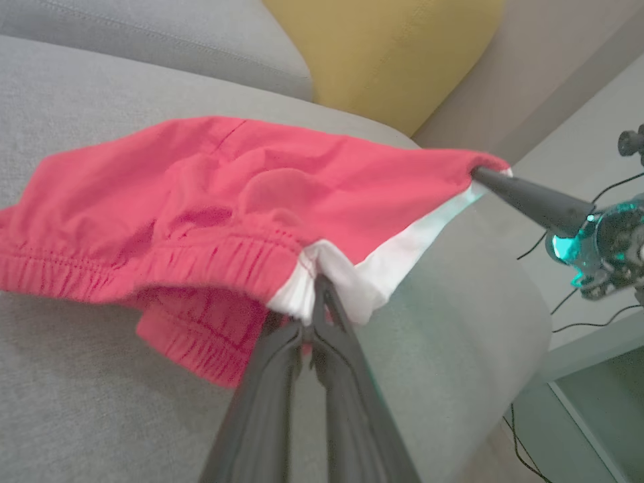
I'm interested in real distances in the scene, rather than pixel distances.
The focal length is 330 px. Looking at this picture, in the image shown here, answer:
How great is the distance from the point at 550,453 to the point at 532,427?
0.066 meters

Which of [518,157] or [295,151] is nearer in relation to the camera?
[295,151]

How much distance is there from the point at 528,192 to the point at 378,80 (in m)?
0.574

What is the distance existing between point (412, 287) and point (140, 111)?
0.982 feet

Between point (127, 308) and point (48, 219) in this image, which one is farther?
point (127, 308)

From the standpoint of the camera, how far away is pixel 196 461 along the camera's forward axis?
151mm

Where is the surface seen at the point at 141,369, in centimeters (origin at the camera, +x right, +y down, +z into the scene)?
(-9.1, 6.5, 15.8)

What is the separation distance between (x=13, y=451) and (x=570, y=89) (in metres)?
1.066

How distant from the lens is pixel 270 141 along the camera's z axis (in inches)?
9.62

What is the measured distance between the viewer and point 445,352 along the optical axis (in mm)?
316

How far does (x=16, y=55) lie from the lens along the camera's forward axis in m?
0.245

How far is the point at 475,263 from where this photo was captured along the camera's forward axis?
471 mm

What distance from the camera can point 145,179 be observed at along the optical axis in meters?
0.177

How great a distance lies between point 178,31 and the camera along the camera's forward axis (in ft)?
1.672

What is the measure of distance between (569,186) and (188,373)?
1088mm

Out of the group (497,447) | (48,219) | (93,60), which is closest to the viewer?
(48,219)

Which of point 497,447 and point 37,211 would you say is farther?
point 497,447

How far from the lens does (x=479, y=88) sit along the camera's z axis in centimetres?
85.3

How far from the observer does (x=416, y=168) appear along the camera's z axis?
0.846 ft

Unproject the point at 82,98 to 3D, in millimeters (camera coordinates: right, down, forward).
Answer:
(-188, -113, 247)

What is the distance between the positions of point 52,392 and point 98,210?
0.279ft

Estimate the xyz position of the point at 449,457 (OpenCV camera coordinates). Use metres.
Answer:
(0.103, 0.175, 0.259)

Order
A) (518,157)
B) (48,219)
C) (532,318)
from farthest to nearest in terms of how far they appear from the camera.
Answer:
(518,157)
(532,318)
(48,219)
